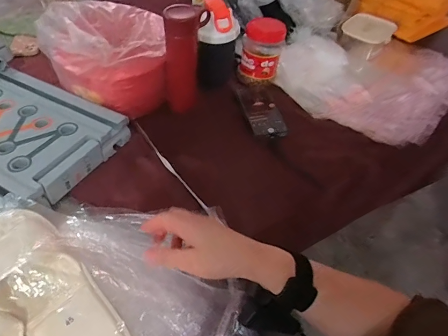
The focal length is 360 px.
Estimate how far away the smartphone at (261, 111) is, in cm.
79.4
